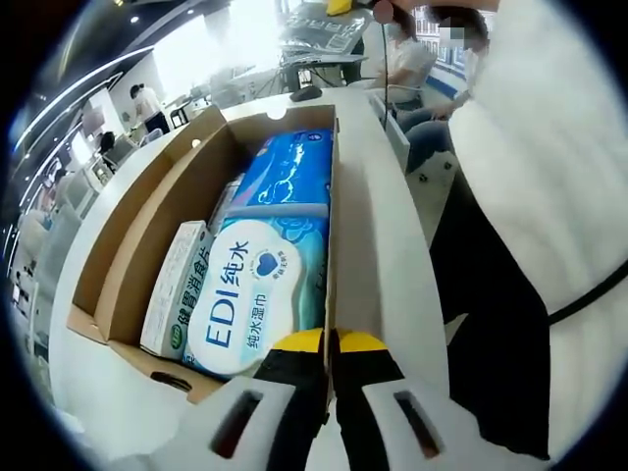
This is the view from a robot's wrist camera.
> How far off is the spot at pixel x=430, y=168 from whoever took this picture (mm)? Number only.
1490
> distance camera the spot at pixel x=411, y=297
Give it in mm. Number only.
169
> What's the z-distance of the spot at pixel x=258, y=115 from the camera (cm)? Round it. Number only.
23
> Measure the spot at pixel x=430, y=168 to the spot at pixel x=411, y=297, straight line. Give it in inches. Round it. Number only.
66
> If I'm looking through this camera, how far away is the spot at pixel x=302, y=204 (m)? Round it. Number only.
0.16
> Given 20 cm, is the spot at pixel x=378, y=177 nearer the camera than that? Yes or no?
no
